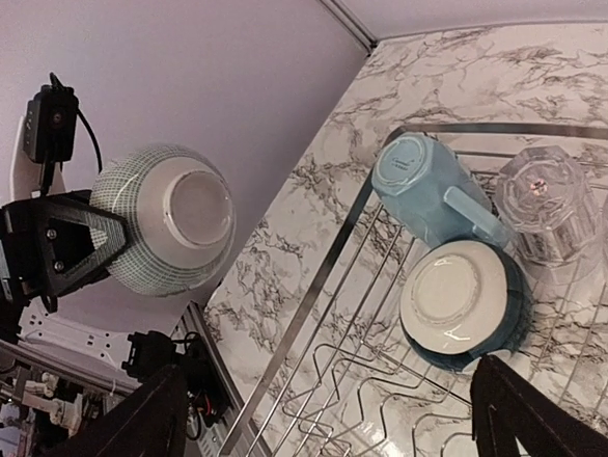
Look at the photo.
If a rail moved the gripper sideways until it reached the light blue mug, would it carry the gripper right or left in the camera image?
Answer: Right.
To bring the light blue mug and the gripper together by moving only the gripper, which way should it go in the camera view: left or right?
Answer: Right.
